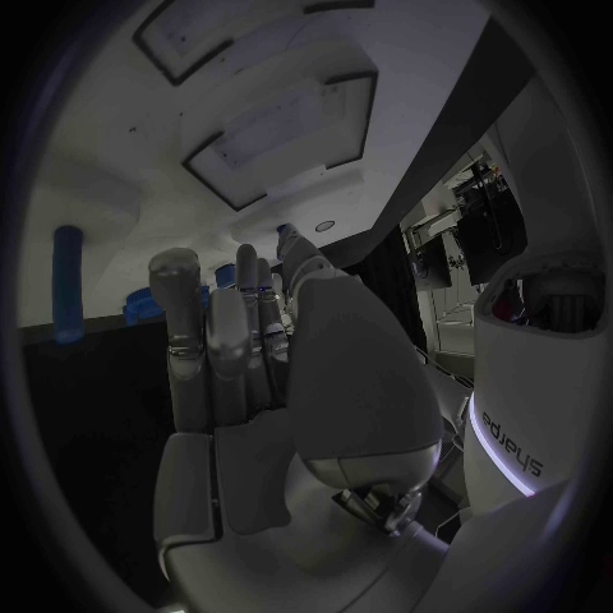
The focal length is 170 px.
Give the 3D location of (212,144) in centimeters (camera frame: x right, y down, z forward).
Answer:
(-2.9, -4.1, 4.1)

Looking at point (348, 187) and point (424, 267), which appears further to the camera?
point (424, 267)

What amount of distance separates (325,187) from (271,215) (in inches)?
1.70

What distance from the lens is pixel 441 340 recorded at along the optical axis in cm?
334.8

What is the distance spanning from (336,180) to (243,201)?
0.073m

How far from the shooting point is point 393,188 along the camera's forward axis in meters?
0.148

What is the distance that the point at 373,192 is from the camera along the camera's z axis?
14.6 centimetres

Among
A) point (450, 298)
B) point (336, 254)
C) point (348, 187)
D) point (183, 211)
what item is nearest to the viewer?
point (183, 211)

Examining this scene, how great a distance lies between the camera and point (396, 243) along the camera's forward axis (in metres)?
1.330

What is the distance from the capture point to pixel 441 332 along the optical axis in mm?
3308

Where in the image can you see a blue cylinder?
[67, 282]

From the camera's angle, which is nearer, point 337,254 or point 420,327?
point 337,254

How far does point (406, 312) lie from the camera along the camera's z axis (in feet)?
4.471

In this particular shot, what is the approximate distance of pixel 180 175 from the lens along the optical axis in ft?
0.200

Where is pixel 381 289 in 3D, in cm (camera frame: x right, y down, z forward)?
(65.8, -11.3, 133.8)

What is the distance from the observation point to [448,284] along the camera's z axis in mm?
1091

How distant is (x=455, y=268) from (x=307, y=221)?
12.930 ft

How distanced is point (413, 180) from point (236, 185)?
0.585ft
